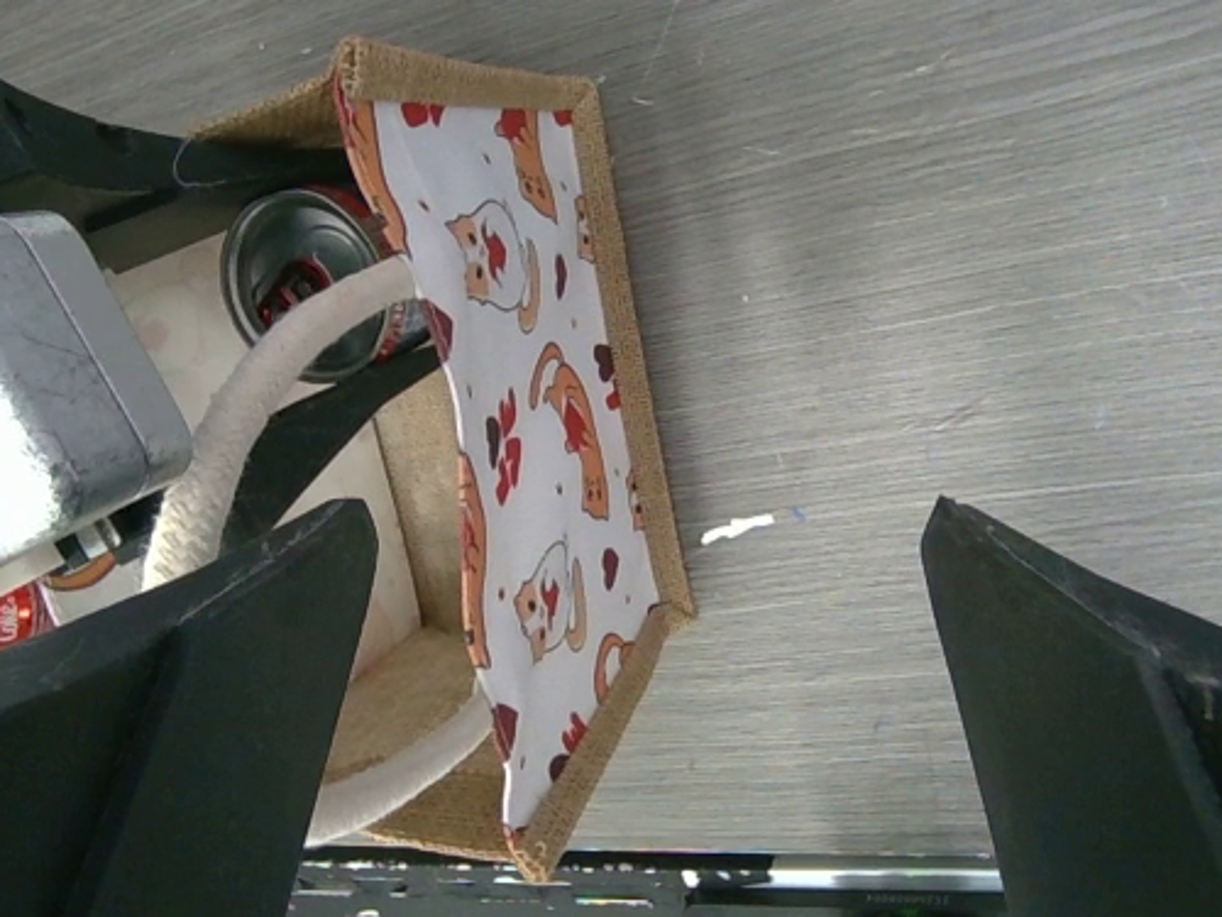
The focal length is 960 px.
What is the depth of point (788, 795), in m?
0.41
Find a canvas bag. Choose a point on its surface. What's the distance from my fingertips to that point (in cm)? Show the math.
Where the fingertips would meet: pixel (645, 517), depth: about 14.9 cm
Canvas bag: pixel (436, 108), depth: about 25.7 cm
Forward = object depth - fingertip depth = 25.7 - 14.9 = 10.8 cm
Right of the fingertips: about -5.8 cm
Down from the fingertips: about -9.7 cm
Distance = sqrt(forward^2 + right^2 + down^2) = sqrt(10.8^2 + (-5.8)^2 + (-9.7)^2) = 15.6 cm
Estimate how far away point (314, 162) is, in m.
0.25
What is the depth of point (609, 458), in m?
0.34
